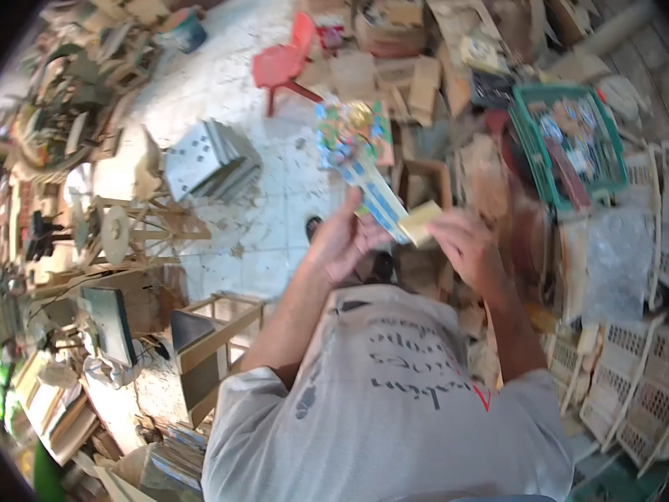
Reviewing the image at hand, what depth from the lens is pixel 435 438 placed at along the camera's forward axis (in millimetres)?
163

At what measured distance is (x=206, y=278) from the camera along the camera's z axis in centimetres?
143.7

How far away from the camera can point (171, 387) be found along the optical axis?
145.4 cm

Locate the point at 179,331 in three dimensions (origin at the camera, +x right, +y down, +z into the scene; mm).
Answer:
(-642, 321, 884)

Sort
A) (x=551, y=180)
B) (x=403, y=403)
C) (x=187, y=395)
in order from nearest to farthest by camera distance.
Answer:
(x=403, y=403)
(x=551, y=180)
(x=187, y=395)

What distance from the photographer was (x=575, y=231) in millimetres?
330

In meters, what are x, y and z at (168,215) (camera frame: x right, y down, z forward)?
(-1.035, -0.226, 1.348)

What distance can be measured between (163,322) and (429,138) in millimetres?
1929

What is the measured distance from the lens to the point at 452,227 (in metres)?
0.307

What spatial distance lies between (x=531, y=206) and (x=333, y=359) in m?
0.585

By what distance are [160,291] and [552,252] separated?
179.7cm

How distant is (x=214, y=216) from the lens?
54.94 inches

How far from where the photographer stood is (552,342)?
0.527 m

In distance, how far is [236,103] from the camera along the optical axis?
4.519 ft

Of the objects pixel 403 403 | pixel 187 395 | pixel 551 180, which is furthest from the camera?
pixel 187 395

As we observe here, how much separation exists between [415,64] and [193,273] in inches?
67.49

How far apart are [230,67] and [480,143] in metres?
1.708

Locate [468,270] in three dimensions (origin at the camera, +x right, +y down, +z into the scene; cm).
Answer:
(17.6, 2.5, 30.6)

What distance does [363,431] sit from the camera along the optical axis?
175 millimetres

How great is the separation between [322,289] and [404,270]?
105.6 centimetres

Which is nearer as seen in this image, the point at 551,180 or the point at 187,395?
the point at 551,180

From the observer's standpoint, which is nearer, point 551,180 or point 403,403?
point 403,403
